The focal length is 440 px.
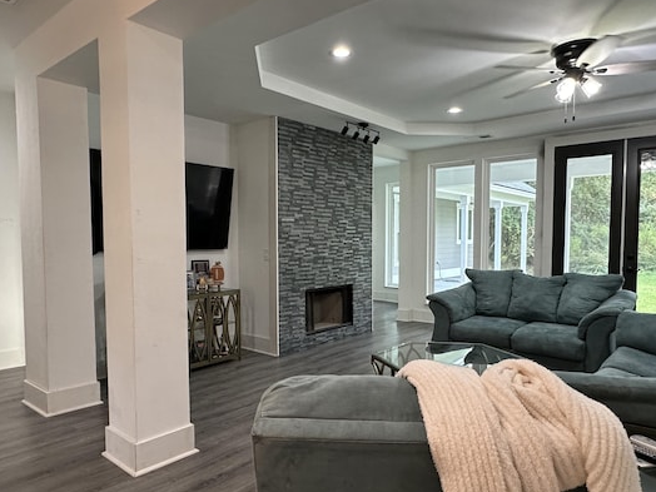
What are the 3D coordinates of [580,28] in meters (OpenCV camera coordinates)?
(1.69, -1.45, 3.04)

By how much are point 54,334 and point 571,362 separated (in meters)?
3.97

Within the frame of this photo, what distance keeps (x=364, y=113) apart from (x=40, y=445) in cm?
413

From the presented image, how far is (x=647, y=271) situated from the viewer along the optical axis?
5.00 meters

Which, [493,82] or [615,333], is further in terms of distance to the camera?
[493,82]

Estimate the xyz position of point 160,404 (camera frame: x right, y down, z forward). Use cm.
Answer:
(-91, 86, 237)

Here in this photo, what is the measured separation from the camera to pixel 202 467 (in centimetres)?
235

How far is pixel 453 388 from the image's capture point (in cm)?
84

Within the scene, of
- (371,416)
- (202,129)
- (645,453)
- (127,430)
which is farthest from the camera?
(202,129)

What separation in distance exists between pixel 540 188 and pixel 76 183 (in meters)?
5.19

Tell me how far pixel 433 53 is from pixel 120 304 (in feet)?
9.25

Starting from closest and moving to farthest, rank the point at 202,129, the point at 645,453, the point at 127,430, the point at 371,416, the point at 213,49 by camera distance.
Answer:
the point at 371,416 → the point at 645,453 → the point at 127,430 → the point at 213,49 → the point at 202,129

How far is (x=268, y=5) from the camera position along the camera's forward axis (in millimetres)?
2519

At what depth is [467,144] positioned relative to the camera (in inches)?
251

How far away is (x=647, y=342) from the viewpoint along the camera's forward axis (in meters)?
3.01

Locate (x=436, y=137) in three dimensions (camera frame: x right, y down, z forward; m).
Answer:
(1.42, -1.42, 5.89)

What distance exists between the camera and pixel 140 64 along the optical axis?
2.31 metres

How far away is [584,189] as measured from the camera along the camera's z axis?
5390mm

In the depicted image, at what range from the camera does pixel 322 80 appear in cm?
407

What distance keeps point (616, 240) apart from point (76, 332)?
5560 mm

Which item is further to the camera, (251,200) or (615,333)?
(251,200)

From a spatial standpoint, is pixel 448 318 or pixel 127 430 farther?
pixel 448 318

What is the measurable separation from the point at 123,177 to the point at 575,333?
3.59 meters
